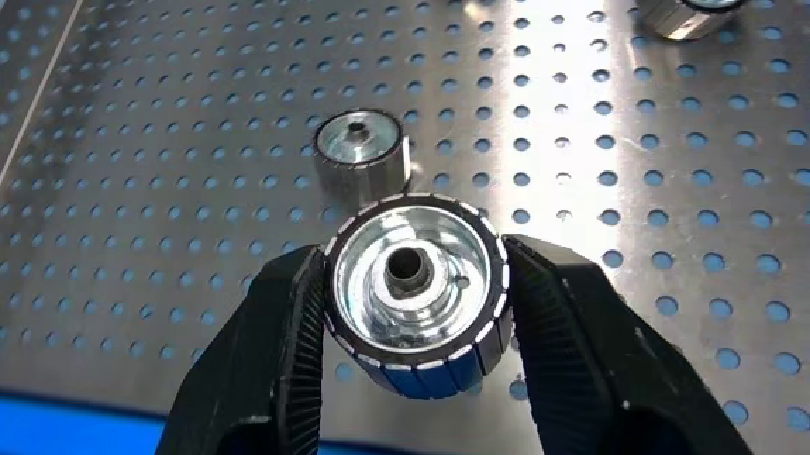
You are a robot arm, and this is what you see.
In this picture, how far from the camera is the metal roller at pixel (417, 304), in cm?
9.8cm.
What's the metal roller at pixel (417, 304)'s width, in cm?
3.3cm.
